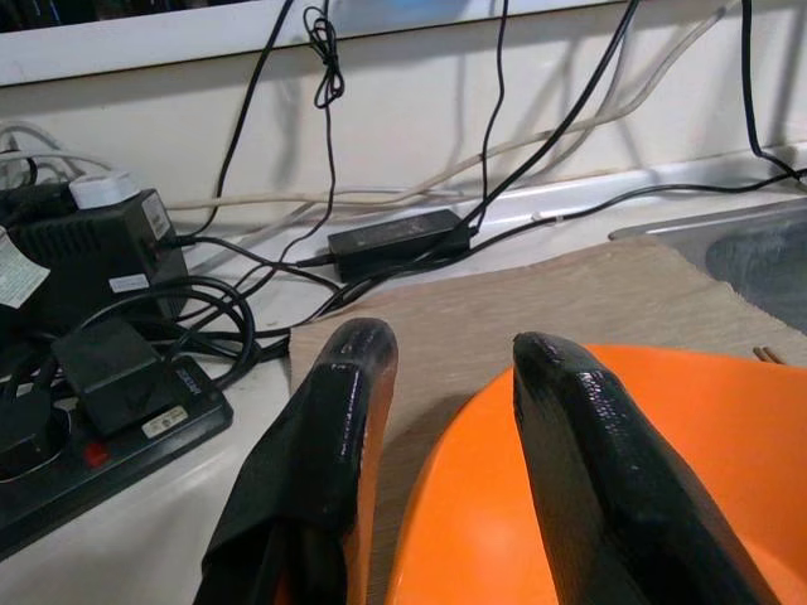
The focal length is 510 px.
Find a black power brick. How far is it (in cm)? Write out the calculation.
Pixel: (366, 251)
Edge pixels: (333, 259), (469, 227)
Size in pixels = √((469 − 333)² + (259 − 227)²) = 140 px
True size ≈ 13.4 cm
Depth = focal length × true size / size in pixels = 510 × 13.4 / 140 = 48.8 cm
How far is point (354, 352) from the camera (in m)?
0.082
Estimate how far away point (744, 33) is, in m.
0.421
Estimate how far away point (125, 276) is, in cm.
40.7
